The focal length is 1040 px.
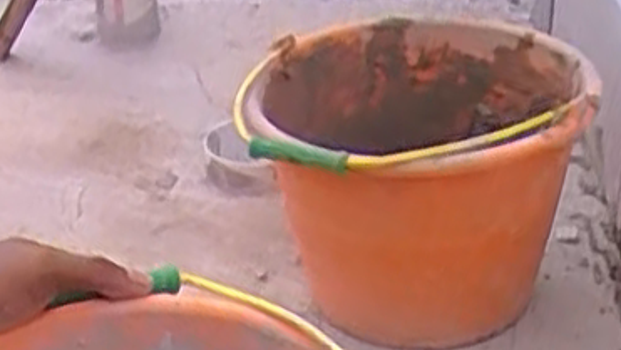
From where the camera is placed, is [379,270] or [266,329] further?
[379,270]

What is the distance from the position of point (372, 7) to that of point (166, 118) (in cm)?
52.2

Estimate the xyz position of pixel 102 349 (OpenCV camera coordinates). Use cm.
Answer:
(-12.5, 10.5, 62.8)

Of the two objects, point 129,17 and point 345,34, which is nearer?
point 345,34

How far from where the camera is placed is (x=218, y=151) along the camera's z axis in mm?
1245

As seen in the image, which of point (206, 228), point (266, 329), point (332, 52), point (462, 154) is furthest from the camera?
point (206, 228)

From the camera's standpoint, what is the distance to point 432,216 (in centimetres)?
80.4

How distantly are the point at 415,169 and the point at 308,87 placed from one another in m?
0.31

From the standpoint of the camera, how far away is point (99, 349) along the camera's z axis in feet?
2.06

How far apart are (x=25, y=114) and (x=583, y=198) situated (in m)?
0.75

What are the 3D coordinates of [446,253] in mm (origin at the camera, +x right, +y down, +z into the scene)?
(108, 63, 829)

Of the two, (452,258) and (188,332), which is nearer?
(188,332)

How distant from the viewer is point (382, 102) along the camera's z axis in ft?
3.65

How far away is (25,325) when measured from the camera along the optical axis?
612 millimetres

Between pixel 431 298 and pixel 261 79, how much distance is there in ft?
0.82

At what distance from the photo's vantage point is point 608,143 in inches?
46.64

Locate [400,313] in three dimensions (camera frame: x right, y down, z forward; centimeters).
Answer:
(7.9, 12.1, 90.0)

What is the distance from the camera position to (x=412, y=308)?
2.916ft

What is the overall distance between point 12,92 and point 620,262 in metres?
0.90

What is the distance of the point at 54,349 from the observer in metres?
0.62

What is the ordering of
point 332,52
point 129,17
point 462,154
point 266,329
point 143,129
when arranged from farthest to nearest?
1. point 129,17
2. point 143,129
3. point 332,52
4. point 462,154
5. point 266,329

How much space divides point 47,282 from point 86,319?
53 millimetres

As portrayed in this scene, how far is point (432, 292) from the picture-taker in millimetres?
870
